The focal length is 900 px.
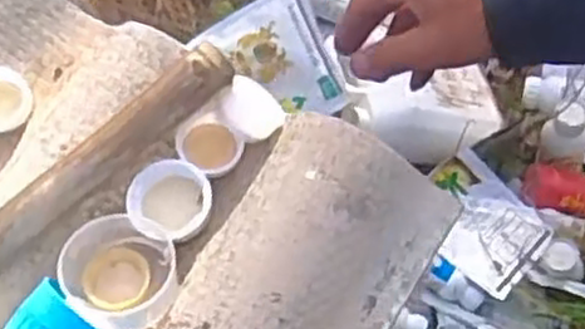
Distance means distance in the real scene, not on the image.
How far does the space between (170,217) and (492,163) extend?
0.86 meters

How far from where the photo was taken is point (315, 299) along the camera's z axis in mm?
456

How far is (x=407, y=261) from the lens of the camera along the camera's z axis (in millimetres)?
471

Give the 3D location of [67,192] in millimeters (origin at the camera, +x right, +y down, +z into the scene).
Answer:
(-113, 15, 473)

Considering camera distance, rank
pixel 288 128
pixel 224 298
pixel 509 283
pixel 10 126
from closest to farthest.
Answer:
pixel 224 298 → pixel 288 128 → pixel 10 126 → pixel 509 283

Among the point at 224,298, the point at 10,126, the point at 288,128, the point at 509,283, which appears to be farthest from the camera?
the point at 509,283

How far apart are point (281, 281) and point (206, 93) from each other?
0.11 metres

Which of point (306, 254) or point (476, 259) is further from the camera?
point (476, 259)

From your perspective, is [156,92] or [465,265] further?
[465,265]

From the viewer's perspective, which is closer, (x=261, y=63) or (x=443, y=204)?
(x=443, y=204)

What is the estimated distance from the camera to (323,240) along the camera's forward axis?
461mm

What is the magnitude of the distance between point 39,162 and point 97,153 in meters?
0.05

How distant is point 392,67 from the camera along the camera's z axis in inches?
21.49

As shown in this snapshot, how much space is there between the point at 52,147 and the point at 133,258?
0.08m

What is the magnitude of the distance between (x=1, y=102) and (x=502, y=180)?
2.809 feet

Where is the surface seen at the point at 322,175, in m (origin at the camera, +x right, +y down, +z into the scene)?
(0.015, 0.006, 0.468)

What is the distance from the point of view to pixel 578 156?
1284 mm

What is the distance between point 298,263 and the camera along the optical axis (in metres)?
0.46

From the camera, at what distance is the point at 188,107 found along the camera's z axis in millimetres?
493

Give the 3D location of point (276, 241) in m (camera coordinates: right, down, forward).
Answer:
(-0.008, 0.039, 0.458)

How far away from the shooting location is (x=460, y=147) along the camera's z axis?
1.30 meters

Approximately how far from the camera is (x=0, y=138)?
1.828 ft

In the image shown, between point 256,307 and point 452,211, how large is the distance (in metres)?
0.12
